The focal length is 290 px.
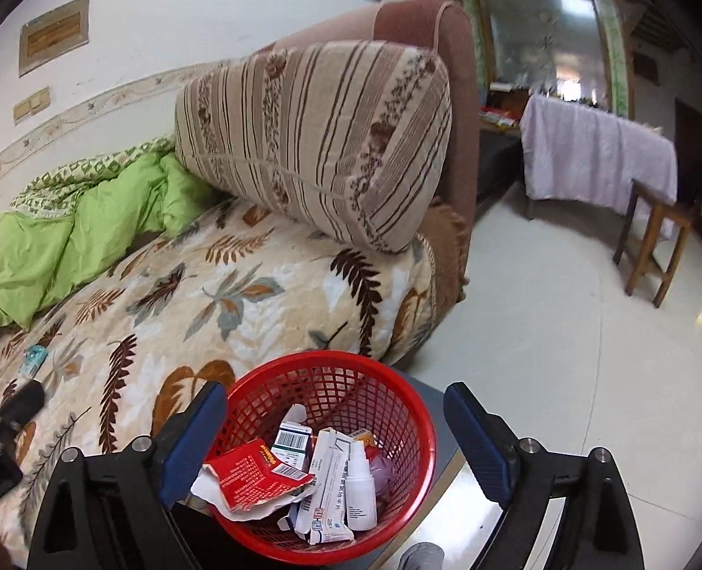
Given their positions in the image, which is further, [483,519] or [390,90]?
[483,519]

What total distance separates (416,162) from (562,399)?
0.75 meters

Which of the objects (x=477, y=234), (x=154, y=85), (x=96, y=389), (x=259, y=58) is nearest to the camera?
(x=96, y=389)

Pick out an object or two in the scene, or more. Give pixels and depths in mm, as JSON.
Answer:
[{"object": "white box", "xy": [329, 477], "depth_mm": 234}, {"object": "basket", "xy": [417, 490], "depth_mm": 173}, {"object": "torn red carton", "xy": [256, 477], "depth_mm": 199}, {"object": "small white bottle", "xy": [360, 490], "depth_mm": 232}, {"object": "barcode box", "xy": [292, 440], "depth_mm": 261}]

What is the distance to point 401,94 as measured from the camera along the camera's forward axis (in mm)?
296

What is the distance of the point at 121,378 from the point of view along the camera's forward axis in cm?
27.6

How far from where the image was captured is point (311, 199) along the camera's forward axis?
1.495 feet

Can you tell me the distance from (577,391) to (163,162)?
1.44 m

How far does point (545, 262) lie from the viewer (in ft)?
3.70

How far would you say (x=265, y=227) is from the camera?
621mm

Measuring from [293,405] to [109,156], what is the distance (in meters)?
0.98

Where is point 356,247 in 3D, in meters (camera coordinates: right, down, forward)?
(0.009, -0.063, 0.479)

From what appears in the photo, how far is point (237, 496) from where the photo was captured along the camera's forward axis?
0.551 ft

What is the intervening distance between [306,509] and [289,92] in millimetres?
558

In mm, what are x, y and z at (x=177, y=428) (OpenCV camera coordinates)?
(-54, 44, 70)

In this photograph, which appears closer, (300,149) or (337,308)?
(337,308)

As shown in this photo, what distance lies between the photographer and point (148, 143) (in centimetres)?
69.3

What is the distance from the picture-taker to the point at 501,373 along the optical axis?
0.73 meters
